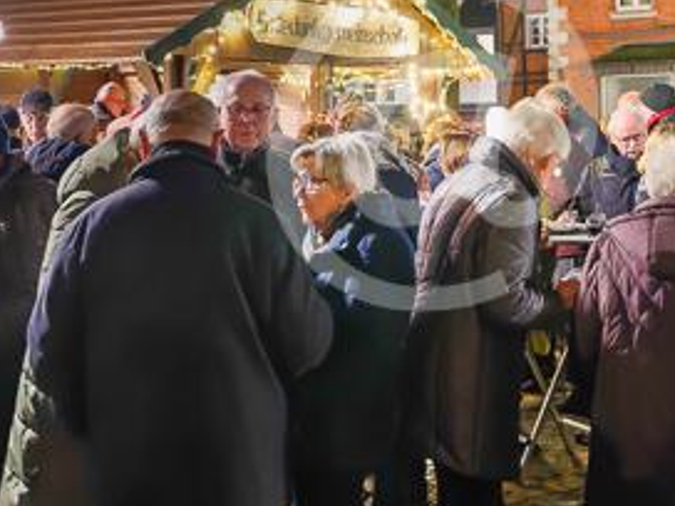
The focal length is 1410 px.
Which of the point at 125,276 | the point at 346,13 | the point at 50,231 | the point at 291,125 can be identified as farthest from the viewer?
the point at 346,13

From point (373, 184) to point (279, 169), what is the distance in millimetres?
1681

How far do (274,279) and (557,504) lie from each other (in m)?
3.95

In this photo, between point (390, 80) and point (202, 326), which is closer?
point (202, 326)

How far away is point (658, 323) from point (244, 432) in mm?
1299

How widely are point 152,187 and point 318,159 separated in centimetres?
121

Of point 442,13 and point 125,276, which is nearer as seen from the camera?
point 125,276

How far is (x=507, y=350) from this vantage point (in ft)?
16.0

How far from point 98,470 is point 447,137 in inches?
201

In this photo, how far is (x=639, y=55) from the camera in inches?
1343

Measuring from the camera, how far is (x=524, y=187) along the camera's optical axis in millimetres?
4710

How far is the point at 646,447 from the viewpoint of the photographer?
4.19 meters

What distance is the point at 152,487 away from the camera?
3667mm

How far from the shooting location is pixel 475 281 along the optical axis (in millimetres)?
4719

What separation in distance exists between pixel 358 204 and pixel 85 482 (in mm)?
1374

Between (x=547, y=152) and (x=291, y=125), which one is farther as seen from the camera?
(x=291, y=125)

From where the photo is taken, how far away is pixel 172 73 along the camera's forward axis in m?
13.5

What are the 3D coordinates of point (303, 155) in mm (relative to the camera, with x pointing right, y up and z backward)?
(-115, 340, -4851)

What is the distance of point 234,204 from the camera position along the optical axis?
3721 millimetres

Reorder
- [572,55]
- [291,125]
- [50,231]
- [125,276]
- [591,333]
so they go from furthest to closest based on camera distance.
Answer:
[572,55], [291,125], [50,231], [591,333], [125,276]

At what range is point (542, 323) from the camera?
5006 mm

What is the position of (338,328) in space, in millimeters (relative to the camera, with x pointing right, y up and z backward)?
(5, -247, -4665)

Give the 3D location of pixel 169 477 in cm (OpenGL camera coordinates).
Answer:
(-43, -57, -366)
